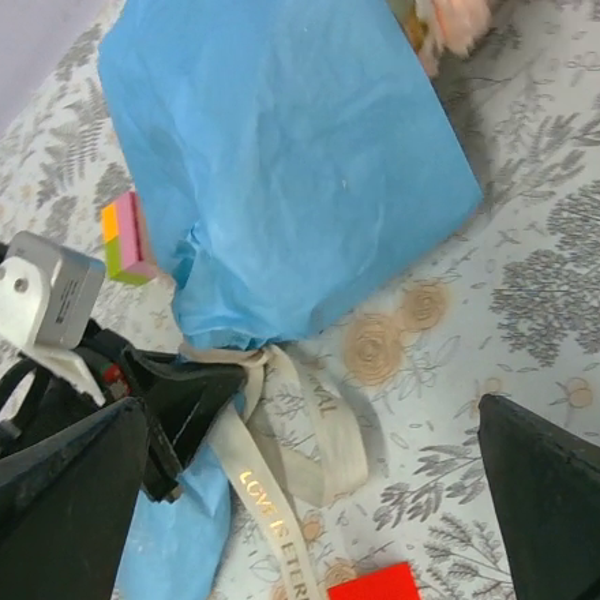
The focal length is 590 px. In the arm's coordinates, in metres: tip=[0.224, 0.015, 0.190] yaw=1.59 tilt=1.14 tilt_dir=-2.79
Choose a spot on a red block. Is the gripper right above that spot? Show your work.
Red block: pixel (375, 599)
Spot straight below the gripper: (532, 416)
Offset right in the image ~ -0.082 m
Offset up in the image ~ -0.095 m
Image right, in the arm's axes = (cos(yaw), sin(yaw)) = (cos(1.59), sin(1.59)) = (-0.019, 1.000)
Image up, in the arm's axes = (-sin(yaw), cos(yaw)) = (-1.000, -0.019)
Move = offset right * image right + offset up * image up = -0.082 * (-0.019, 1.000) + (-0.095) * (-1.000, -0.019) = (0.097, -0.080) m
Goal = tip + move = (0.224, 0.015) + (0.097, -0.080) = (0.321, -0.065) m
Distance to move = sqrt(0.097**2 + (-0.080)**2) = 0.126 m
Lined up (within 0.02 m)? 0.126 >= 0.02, so no
